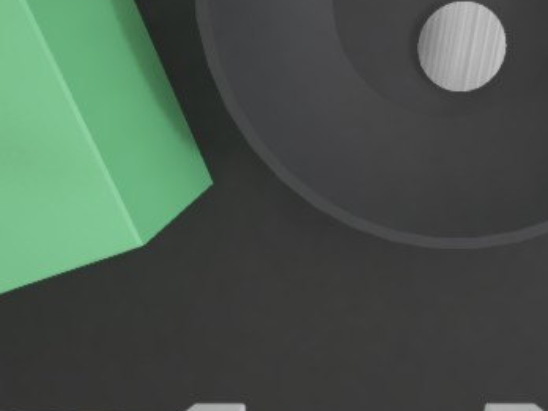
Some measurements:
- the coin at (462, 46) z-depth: 6.4in.
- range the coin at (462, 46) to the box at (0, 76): 4.5in.
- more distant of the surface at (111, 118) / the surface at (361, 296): The surface at (361, 296).
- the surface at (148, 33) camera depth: 7.3in.
